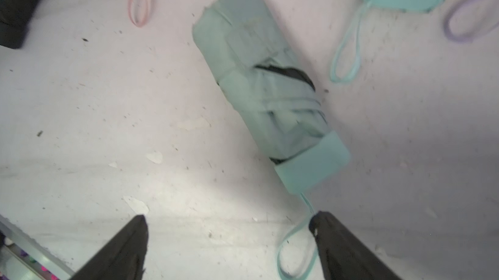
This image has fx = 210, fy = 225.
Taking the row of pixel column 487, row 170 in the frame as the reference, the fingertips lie below it.
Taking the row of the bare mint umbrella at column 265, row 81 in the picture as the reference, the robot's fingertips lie below it.
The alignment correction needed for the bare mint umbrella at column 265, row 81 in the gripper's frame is 0.025 m right and 0.035 m up.
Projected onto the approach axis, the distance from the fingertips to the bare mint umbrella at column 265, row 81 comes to 0.089 m.
